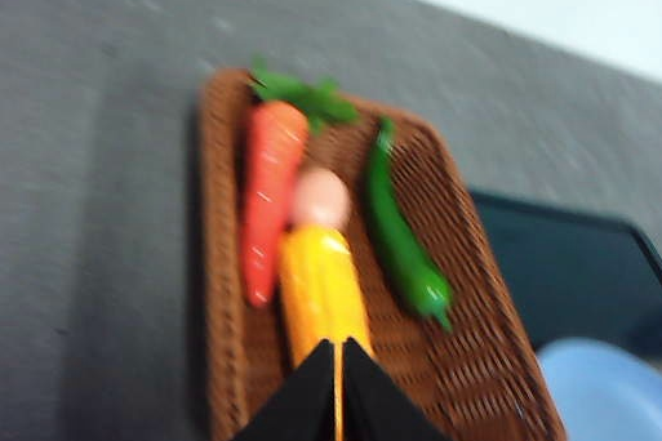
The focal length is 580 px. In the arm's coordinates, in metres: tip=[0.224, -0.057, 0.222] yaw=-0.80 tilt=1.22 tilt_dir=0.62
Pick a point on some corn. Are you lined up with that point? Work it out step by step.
Corn: pixel (320, 293)
Going straight down, the gripper lands: below the picture
Error right in the picture ≈ 0.047 m
Error up in the picture ≈ 0.140 m
Picture right, in the arm's axes = (cos(yaw), sin(yaw)) = (cos(-0.80), sin(-0.80)) = (0.697, -0.717)
Picture up, in the arm's axes = (-sin(yaw), cos(yaw)) = (0.717, 0.697)
Move = error right × picture right + error up × picture up = 0.047 × (0.697, -0.717) + 0.140 × (0.717, 0.697) = (0.133, 0.064) m
New position = tip + move = (0.224, -0.057) + (0.133, 0.064) = (0.357, 0.007) m
Length of the move = √(0.133² + 0.064²) = 0.148 m
Lined up (within 0.02 m)? 0.148 ≥ 0.02, so no
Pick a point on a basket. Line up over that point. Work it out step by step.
Basket: pixel (485, 383)
Going straight down, the gripper lands: below the picture
Error right in the picture ≈ 0.165 m
Error up in the picture ≈ 0.125 m
Picture right, in the arm's axes = (cos(yaw), sin(yaw)) = (cos(-0.80), sin(-0.80)) = (0.697, -0.717)
Picture up, in the arm's axes = (-sin(yaw), cos(yaw)) = (0.717, 0.697)
Move = error right × picture right + error up × picture up = 0.165 × (0.697, -0.717) + 0.125 × (0.717, 0.697) = (0.205, -0.031) m
New position = tip + move = (0.224, -0.057) + (0.205, -0.031) = (0.429, -0.088) m
Length of the move = √(0.205² + (-0.031)²) = 0.207 m
Lined up to begin with (within 0.02 m)? 0.207 ≥ 0.02, so no
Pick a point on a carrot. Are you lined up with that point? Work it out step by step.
Carrot: pixel (269, 197)
Going straight down, the gripper lands: below the picture
Error right in the picture ≈ 0.011 m
Error up in the picture ≈ 0.209 m
Picture right, in the arm's axes = (cos(yaw), sin(yaw)) = (cos(-0.80), sin(-0.80)) = (0.697, -0.717)
Picture up, in the arm's axes = (-sin(yaw), cos(yaw)) = (0.717, 0.697)
Move = error right × picture right + error up × picture up = 0.011 × (0.697, -0.717) + 0.209 × (0.717, 0.697) = (0.158, 0.138) m
New position = tip + move = (0.224, -0.057) + (0.158, 0.138) = (0.382, 0.081) m
Length of the move = √(0.158² + 0.138²) = 0.210 m
Lined up (within 0.02 m)? 0.210 ≥ 0.02, so no
